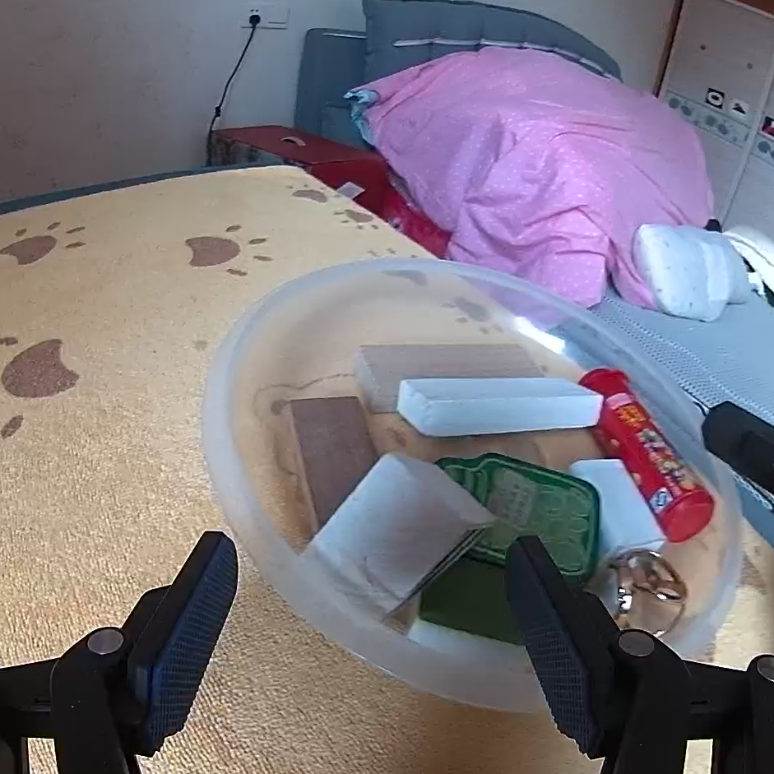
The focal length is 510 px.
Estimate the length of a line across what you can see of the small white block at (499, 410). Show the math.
Physical size ≈ 2.3 cm
Edge pixels: (499, 377), (500, 433)
Size in the image = sqrt((500 - 499)^2 + (433 - 377)^2) = 56 px
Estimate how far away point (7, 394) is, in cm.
18.1
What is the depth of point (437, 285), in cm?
27.5
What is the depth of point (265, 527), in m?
0.129
